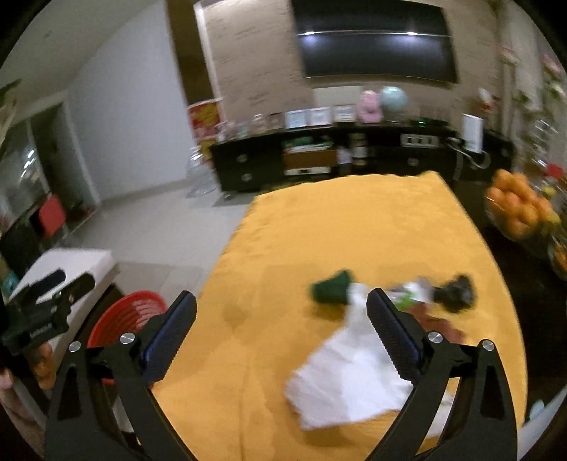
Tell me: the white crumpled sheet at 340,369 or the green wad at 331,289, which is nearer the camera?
the white crumpled sheet
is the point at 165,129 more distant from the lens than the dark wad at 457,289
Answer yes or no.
yes
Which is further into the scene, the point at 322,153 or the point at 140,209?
the point at 140,209
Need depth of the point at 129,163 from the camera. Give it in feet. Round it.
about 7 feet
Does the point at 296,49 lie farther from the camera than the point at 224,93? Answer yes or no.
no
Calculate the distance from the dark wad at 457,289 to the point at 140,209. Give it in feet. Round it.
about 8 feet
